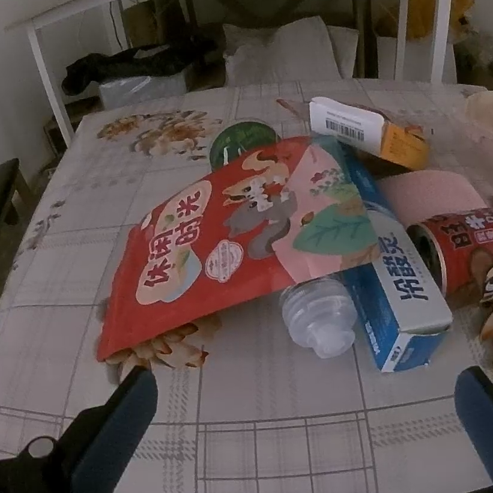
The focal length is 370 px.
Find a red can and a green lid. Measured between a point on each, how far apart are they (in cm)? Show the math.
Red can: at (488, 251), depth ≈ 20.7 cm
Green lid: at (242, 140), depth ≈ 29.4 cm
Gap across the image ≈ 19.2 cm
Depth gap = 29.4 - 20.7 = 8.7 cm
Straight-line distance = √(gap across the image² + depth gap²) = √(19.2² + 8.7²) = 21.1 cm
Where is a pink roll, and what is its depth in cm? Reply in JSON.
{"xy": [428, 188], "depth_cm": 29.9}
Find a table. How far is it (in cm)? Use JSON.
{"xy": [242, 444], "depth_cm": 19.3}
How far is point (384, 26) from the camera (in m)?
1.40
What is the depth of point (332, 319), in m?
0.19
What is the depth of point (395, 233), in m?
0.24
